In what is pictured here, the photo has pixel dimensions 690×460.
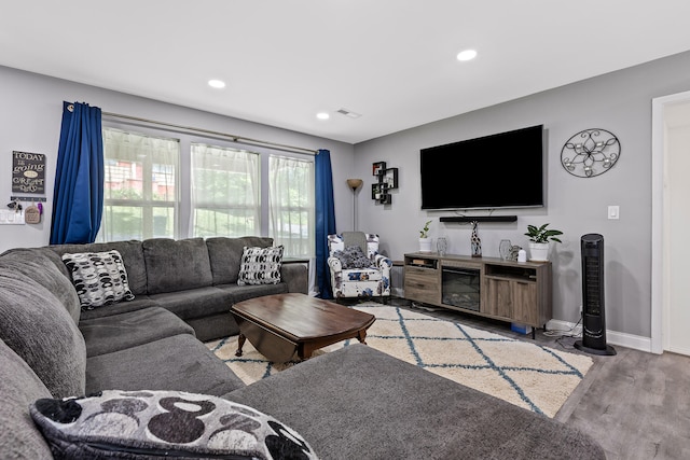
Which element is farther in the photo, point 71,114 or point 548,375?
point 71,114

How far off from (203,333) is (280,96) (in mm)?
2403

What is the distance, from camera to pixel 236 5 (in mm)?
1977

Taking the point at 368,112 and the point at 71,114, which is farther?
the point at 368,112

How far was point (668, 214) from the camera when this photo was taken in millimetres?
2846

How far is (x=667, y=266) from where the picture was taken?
2.74 meters

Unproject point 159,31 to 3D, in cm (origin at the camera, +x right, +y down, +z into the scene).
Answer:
(-128, -136, 222)

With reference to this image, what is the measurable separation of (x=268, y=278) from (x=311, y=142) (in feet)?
7.53

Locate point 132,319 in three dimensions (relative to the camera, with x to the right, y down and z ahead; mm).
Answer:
(-1418, 596, 2154)

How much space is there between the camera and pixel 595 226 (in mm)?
2982

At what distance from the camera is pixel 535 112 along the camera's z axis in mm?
3375

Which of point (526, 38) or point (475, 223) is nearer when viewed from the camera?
point (526, 38)

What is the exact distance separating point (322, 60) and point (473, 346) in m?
2.71

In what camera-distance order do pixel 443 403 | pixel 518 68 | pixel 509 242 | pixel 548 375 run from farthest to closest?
pixel 509 242 > pixel 518 68 > pixel 548 375 > pixel 443 403

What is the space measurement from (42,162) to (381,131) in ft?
12.3

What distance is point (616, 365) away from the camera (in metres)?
2.42

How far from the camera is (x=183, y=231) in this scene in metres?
3.66

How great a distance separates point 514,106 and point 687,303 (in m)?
2.38

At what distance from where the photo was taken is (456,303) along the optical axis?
3611 mm

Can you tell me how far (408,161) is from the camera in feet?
15.1

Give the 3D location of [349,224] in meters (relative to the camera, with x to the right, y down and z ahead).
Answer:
(0.08, -0.09, 5.34)

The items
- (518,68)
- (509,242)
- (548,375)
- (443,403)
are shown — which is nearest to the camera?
(443,403)

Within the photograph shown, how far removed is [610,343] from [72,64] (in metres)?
5.18
